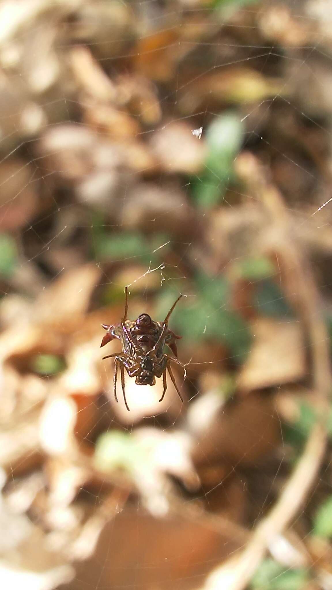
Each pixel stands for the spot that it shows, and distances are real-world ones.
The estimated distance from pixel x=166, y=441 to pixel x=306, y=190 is 8cm.
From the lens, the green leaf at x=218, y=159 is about 21cm away.
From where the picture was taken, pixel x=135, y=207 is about 21cm away.
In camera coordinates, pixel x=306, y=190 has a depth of 22cm.
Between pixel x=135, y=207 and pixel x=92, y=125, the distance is 3cm.
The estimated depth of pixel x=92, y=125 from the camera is 22cm.
